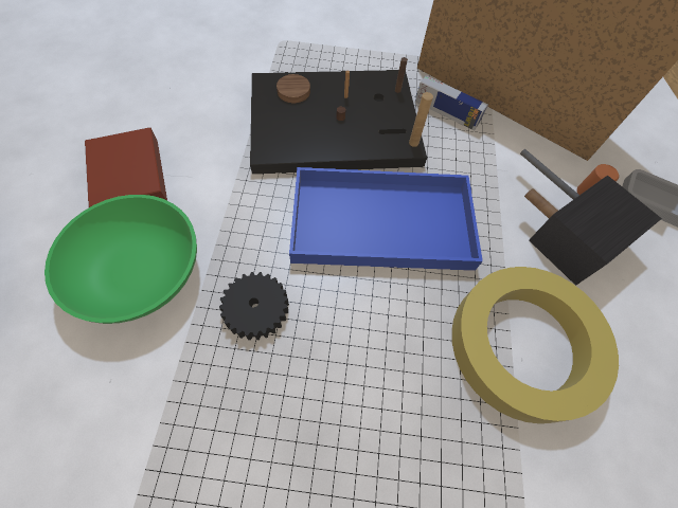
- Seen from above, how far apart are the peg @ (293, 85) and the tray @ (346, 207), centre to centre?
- 6.9 inches
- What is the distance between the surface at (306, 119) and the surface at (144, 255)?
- 7.9 inches
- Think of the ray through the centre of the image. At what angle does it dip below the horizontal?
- 62°
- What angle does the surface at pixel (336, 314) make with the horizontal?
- 0°
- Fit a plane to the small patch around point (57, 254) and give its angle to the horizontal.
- 74°
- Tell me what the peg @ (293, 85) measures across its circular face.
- 1.4 inches
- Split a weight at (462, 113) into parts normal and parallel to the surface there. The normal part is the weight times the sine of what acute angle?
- 0°
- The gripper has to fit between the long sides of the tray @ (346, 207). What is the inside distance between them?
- 3.3 inches
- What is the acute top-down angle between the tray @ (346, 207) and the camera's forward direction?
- 87°
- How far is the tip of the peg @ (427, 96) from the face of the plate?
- 2.2 inches
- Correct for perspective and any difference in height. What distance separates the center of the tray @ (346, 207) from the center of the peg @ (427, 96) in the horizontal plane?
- 3.6 inches
